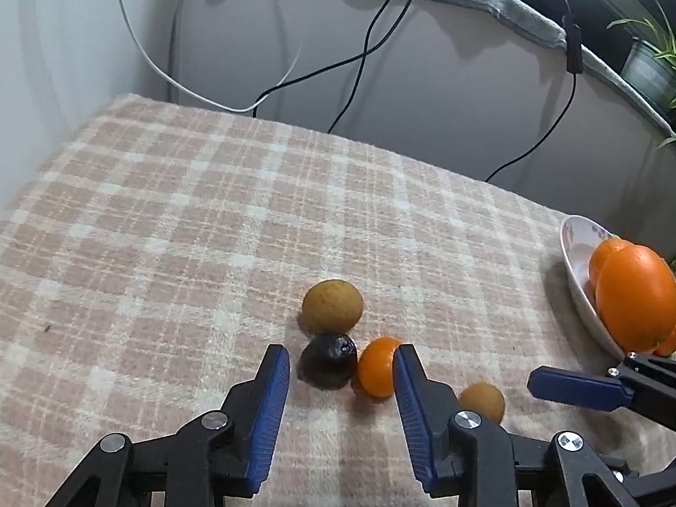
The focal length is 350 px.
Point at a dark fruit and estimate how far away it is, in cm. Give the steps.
Location: (329, 361)
Edge pixels: (298, 358), (357, 365)
Span in pixels = sqrt((357 - 298)^2 + (365 - 358)^2) = 59 px
True span: about 2.5 cm
Distance = focal length * true span / span in pixels = 350 * 2.5 / 59 = 14.8 cm
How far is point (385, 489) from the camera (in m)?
0.122
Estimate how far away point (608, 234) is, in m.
0.290
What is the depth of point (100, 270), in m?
0.145
